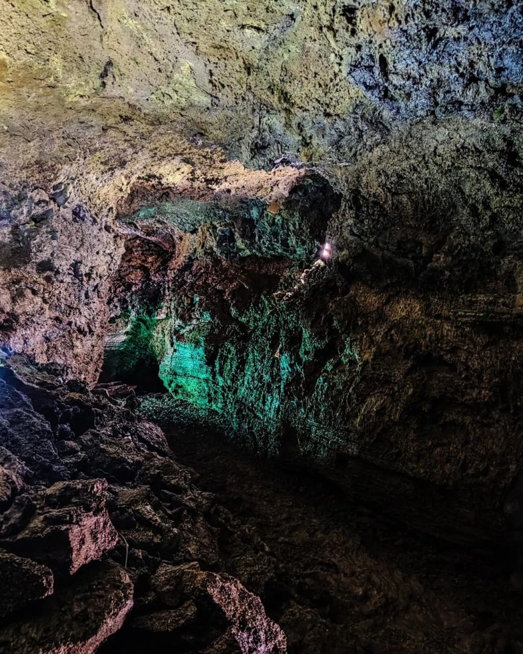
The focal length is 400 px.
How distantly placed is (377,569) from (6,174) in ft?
12.2

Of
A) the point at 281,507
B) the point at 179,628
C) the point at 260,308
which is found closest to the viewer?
the point at 179,628

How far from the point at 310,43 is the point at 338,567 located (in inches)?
127

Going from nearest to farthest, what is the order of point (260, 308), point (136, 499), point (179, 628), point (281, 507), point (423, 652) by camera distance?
1. point (179, 628)
2. point (423, 652)
3. point (136, 499)
4. point (281, 507)
5. point (260, 308)

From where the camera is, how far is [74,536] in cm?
206

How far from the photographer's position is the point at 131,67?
1997mm

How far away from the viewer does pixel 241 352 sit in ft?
14.5

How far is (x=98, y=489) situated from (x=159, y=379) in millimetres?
3678

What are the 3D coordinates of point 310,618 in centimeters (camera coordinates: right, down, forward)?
(29, 177, 245)

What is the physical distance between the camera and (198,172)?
129 inches

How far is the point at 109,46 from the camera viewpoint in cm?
187

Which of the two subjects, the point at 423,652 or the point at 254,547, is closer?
the point at 423,652

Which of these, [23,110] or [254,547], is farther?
[254,547]

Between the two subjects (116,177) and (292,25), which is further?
(116,177)

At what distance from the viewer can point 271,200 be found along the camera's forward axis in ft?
13.1

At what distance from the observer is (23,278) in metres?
3.36

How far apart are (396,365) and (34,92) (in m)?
2.85

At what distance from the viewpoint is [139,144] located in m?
2.71

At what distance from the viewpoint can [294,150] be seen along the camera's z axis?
8.87 ft

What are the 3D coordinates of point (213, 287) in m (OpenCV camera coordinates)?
(-0.58, -0.48, 4.87)

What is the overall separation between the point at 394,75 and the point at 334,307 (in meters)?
1.88

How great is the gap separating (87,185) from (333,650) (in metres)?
3.54

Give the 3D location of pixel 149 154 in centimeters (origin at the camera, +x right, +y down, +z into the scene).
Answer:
(-80, -123, 288)
